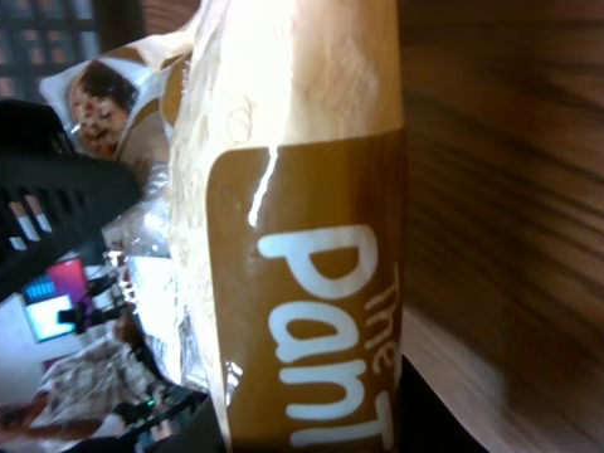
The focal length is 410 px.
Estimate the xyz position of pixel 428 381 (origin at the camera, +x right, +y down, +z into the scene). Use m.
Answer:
(0.042, 0.052, 0.134)

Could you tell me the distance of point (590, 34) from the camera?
0.072 m

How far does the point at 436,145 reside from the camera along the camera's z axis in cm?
11.1

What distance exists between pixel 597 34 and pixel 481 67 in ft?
0.083

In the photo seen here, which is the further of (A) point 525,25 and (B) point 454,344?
(B) point 454,344

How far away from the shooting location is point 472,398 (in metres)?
0.117

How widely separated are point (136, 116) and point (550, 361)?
134 millimetres

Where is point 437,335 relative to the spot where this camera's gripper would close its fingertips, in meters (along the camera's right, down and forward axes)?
(0.036, 0.000, 0.031)

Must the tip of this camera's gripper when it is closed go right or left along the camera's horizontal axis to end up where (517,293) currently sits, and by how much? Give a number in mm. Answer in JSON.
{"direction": "right", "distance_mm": 47}

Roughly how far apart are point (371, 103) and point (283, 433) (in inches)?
1.95

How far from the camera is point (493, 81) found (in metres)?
0.092

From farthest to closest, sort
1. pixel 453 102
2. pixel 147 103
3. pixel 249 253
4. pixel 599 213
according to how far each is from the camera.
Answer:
pixel 147 103
pixel 453 102
pixel 599 213
pixel 249 253

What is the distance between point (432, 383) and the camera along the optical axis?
5.19 inches

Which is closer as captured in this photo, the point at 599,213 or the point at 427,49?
the point at 599,213

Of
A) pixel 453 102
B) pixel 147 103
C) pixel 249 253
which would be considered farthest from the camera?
pixel 147 103

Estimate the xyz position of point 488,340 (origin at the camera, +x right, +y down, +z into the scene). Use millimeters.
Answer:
(51, 31, 108)

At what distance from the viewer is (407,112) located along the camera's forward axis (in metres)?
0.118

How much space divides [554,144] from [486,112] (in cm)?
1.8

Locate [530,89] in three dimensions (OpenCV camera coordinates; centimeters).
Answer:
(4.9, -3.0, 8.5)

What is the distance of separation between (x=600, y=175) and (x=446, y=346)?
0.068 m

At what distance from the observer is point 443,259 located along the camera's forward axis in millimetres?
117

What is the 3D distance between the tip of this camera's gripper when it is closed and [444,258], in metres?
0.048

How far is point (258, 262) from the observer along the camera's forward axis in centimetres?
5.6

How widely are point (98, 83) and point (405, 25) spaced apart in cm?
9.9

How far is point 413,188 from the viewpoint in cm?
12.2

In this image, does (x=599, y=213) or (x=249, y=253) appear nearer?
(x=249, y=253)

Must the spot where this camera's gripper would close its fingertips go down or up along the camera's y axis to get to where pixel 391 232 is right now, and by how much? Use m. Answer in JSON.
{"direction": "up", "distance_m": 0.034}
